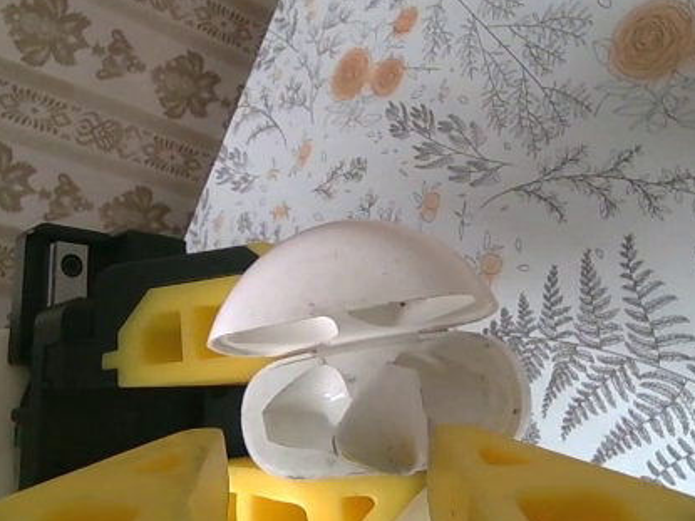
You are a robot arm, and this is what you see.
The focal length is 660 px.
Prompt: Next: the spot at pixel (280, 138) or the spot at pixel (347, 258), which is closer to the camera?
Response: The nearer one is the spot at pixel (347, 258).

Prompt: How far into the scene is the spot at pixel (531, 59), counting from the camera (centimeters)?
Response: Close to 34.6 centimeters.

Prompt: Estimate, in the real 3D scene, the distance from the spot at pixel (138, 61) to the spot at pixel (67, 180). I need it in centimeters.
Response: Around 12.9 centimeters, point to point.

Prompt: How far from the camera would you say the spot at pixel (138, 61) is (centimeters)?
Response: It's about 59.2 centimeters away.

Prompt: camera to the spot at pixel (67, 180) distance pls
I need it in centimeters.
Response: It's 59.5 centimeters away.

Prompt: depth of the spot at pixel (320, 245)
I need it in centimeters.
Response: Depth: 10.2 centimeters.

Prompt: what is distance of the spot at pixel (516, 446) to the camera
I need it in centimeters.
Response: Depth: 8.5 centimeters.

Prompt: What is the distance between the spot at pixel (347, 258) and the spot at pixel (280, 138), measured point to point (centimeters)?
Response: Looks like 42.9 centimeters.

